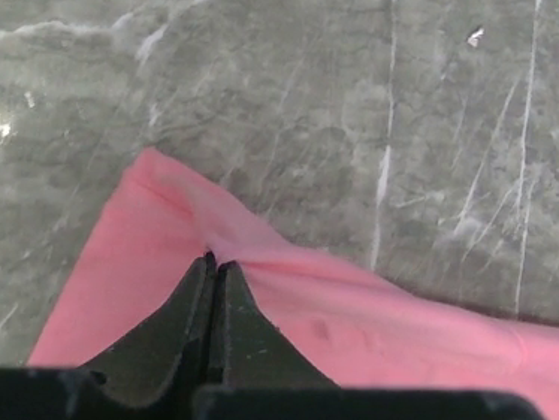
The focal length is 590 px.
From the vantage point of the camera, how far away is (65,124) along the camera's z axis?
0.843ft

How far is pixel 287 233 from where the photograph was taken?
0.31 m

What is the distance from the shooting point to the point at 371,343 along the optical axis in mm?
331

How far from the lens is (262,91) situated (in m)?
0.29

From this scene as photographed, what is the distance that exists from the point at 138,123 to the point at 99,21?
4.9 cm

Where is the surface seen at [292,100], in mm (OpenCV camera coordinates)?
(6, -56, 301)

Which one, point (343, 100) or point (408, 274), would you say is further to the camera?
point (408, 274)

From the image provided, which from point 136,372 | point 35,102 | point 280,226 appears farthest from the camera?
point 280,226

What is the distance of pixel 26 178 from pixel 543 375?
12.98 inches

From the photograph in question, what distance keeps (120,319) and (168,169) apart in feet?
0.24

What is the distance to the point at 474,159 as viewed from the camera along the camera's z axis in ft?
1.15

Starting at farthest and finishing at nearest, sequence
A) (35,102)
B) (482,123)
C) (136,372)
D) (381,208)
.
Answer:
(482,123)
(381,208)
(35,102)
(136,372)

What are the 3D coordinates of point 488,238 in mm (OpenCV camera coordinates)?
(125, 17, 360)

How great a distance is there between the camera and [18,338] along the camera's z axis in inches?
10.13

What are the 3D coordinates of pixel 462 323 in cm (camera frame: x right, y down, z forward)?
(10.8, 6.7, 35.4)

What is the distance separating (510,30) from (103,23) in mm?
237

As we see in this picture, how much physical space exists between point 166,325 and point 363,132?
23.8 centimetres

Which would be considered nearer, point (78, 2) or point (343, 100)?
point (78, 2)

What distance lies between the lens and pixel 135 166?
27.1cm

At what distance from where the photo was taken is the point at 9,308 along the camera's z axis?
255mm

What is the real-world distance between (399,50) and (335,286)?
133mm

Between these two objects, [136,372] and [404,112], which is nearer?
[136,372]

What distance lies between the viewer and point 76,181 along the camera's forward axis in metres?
0.26
